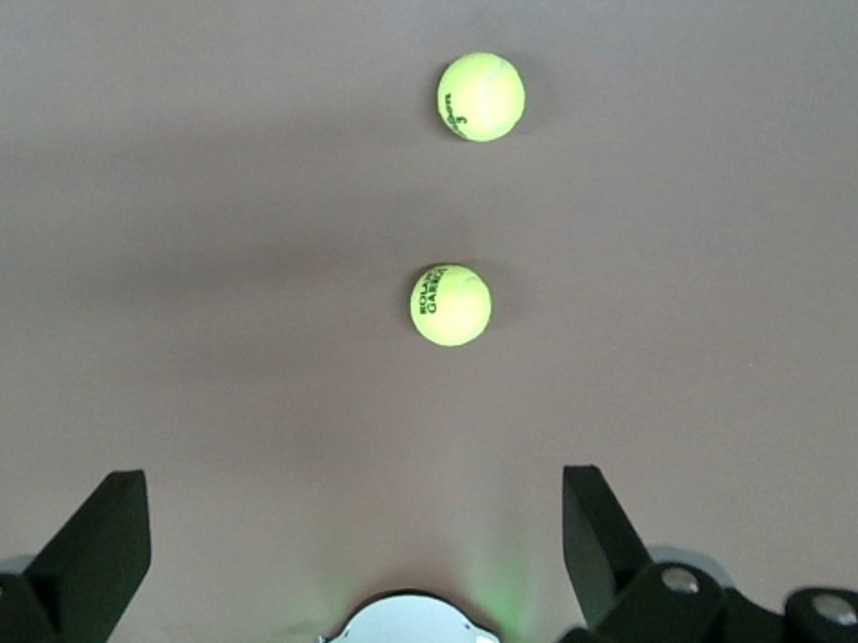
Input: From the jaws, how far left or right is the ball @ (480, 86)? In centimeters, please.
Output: 7.2cm to the right
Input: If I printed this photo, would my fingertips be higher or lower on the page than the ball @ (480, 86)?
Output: lower
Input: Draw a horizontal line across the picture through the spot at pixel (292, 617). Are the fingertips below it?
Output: no
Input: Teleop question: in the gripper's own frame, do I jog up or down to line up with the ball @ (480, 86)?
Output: up
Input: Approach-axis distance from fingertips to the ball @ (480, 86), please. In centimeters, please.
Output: 37.3cm
